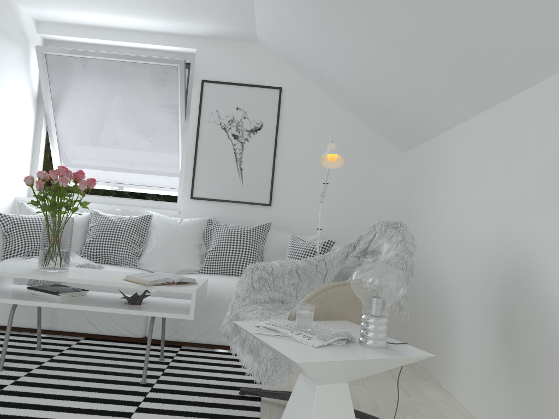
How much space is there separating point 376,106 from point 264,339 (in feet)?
8.60

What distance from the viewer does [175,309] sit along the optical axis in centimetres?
266

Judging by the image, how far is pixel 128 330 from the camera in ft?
10.5

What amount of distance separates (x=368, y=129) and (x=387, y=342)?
117 inches

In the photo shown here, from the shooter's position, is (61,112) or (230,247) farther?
(61,112)

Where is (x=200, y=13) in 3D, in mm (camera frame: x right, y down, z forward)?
(-627, -1548, 3819)

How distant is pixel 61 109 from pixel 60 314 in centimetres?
214

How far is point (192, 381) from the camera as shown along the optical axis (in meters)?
2.62

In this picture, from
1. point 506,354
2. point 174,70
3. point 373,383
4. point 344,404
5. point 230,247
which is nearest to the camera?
point 344,404

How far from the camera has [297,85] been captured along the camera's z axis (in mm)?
4348

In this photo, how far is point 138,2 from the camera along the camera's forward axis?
3720mm

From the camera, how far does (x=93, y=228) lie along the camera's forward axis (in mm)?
3833

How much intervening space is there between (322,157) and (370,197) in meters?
1.76

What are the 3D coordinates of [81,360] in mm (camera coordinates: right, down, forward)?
(-1144, 873, 2800)

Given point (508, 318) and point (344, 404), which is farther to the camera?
point (508, 318)

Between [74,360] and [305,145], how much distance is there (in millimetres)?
2550

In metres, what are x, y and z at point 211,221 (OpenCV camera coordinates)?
(-0.55, 0.10, 3.95)

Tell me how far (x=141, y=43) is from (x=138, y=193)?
15.3 ft

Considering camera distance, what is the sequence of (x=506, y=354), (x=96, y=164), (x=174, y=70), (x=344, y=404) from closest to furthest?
1. (x=344, y=404)
2. (x=506, y=354)
3. (x=174, y=70)
4. (x=96, y=164)

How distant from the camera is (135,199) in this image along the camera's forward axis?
4465mm

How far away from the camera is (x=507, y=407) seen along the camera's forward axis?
2164mm

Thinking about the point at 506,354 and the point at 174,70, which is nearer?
the point at 506,354

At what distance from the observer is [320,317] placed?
2035mm
